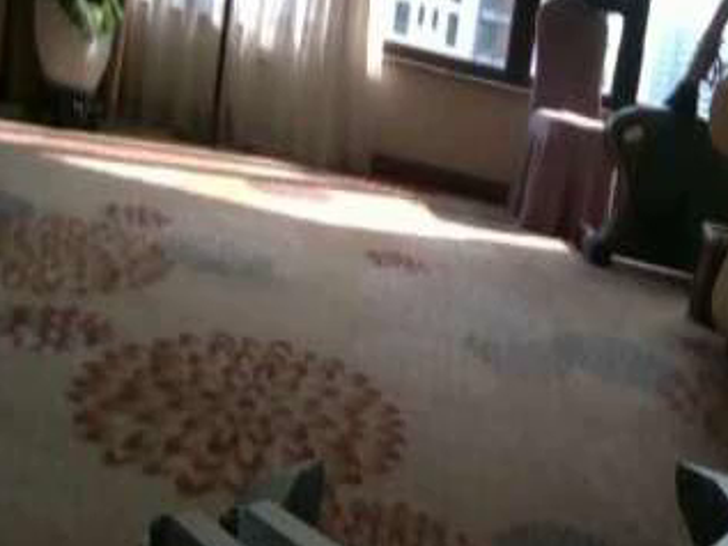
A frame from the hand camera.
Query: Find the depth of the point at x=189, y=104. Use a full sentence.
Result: As far as I can tell, the point at x=189, y=104 is 4.00 m from the camera.
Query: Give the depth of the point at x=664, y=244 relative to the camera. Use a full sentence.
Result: The z-distance from the camera to the point at x=664, y=244 is 3.04 m.
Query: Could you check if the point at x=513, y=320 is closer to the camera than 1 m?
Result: no
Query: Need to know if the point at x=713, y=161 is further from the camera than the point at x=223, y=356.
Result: yes
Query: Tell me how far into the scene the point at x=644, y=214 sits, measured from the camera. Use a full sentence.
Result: From the lens, the point at x=644, y=214 is about 3.04 m away.
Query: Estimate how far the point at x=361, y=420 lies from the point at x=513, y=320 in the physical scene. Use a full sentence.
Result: The 3D distance between the point at x=513, y=320 and the point at x=361, y=420 comes to 0.84 m.
